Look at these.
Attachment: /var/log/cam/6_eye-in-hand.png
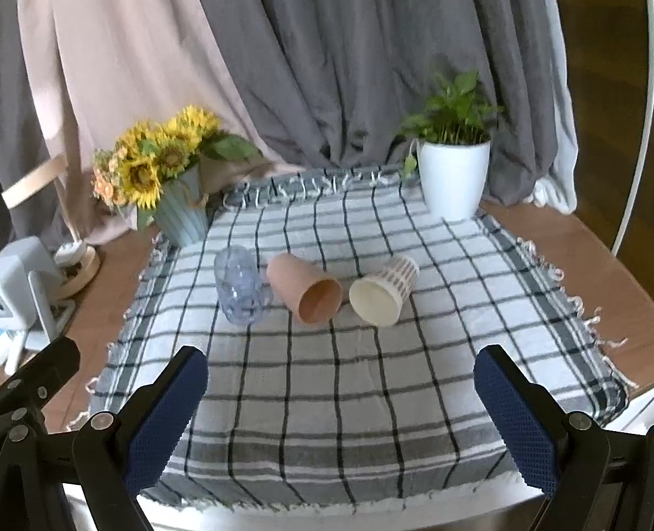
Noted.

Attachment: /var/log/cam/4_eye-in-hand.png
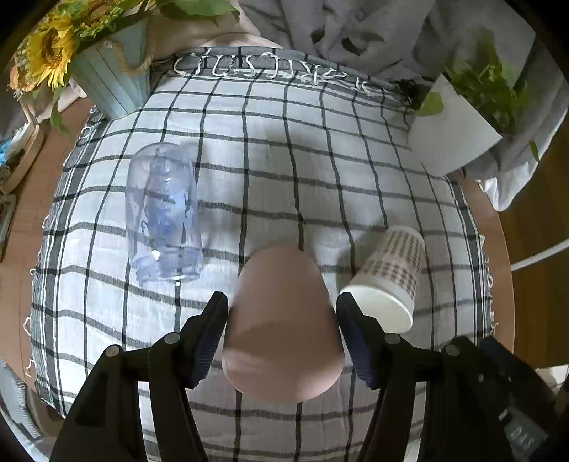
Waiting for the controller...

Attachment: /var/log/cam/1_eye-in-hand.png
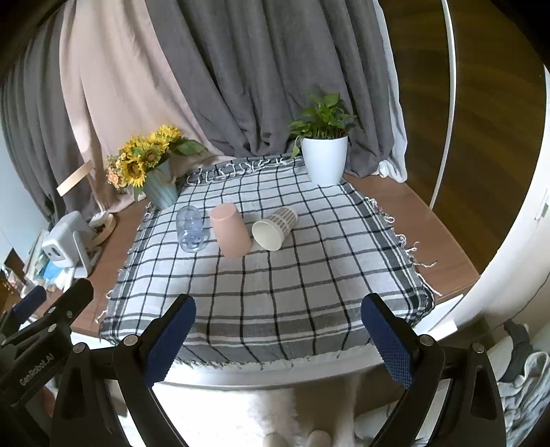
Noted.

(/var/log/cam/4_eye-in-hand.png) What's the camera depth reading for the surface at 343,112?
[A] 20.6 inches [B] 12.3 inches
[B] 12.3 inches
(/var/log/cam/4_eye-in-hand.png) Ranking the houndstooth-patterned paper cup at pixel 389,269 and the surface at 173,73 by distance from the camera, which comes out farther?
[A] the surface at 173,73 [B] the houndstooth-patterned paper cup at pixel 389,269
[A] the surface at 173,73
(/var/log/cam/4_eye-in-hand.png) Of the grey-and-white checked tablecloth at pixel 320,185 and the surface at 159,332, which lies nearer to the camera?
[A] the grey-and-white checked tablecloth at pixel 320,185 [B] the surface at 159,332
[B] the surface at 159,332
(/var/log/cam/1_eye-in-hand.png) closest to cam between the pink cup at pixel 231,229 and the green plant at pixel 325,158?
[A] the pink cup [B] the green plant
[A] the pink cup
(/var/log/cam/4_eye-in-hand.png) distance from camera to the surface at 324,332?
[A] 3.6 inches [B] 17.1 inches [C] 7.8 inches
[A] 3.6 inches
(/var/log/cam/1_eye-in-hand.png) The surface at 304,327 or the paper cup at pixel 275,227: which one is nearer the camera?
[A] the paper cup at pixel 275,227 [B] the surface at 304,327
[B] the surface at 304,327
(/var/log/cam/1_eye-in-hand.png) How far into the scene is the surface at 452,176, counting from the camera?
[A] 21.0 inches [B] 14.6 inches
[B] 14.6 inches
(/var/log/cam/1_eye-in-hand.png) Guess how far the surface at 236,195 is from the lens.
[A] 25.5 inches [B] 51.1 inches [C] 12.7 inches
[A] 25.5 inches
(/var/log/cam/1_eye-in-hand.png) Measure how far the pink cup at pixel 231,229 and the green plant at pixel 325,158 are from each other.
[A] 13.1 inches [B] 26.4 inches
[A] 13.1 inches
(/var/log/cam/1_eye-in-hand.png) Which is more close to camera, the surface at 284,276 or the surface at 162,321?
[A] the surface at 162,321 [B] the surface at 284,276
[A] the surface at 162,321
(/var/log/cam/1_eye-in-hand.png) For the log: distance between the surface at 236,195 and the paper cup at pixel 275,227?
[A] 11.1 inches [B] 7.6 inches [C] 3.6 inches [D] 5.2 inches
[A] 11.1 inches
